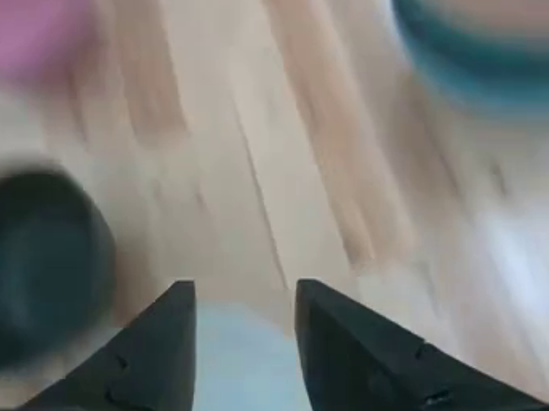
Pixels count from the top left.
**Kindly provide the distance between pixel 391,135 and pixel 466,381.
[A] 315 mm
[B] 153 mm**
[A]

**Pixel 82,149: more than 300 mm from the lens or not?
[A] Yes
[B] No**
[A]

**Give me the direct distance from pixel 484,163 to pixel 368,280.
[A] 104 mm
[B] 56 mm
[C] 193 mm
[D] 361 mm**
[A]

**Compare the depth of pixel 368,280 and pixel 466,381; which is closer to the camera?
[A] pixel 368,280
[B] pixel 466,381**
[B]

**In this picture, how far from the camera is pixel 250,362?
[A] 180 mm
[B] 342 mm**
[B]

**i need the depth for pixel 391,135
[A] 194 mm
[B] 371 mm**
[B]

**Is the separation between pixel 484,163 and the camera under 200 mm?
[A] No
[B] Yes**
[A]

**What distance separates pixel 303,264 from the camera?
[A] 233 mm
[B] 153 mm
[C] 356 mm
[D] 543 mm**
[C]

